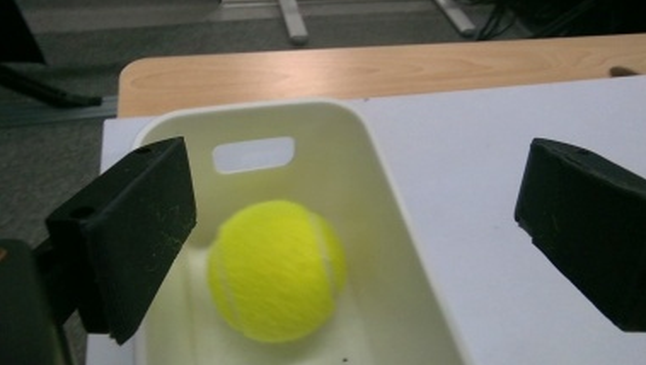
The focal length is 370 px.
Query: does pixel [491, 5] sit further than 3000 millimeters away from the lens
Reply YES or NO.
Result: NO
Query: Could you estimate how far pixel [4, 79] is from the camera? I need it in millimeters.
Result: about 1062 millimeters
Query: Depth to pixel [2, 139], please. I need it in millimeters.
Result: about 1086 millimeters
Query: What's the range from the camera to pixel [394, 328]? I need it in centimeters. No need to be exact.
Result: about 16 centimeters
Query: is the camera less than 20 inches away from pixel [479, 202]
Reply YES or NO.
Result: YES
